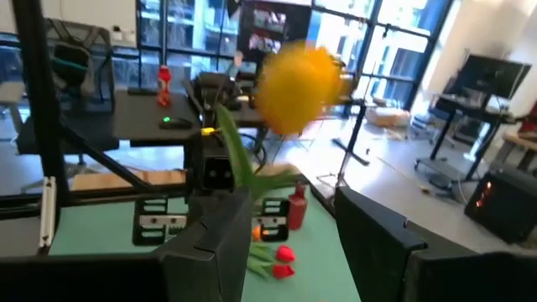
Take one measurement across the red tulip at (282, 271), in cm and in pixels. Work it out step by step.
Actual size ≈ 4.7 cm
Opposite edges: (273, 271), (294, 271)
Size in pixels = 294 - 273 = 21 px
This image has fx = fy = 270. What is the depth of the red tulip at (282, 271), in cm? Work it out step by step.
Depth = focal length * actual size / size in pixels = 270 * 4.7 / 21 = 60.4 cm
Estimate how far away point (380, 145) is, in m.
4.212
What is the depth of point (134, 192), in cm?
77.0
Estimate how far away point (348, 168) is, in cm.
332.6
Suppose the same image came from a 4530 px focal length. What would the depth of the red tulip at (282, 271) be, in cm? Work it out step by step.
Depth = focal length * actual size / size in pixels = 4530 * 4.7 / 21 = 1013.9 cm
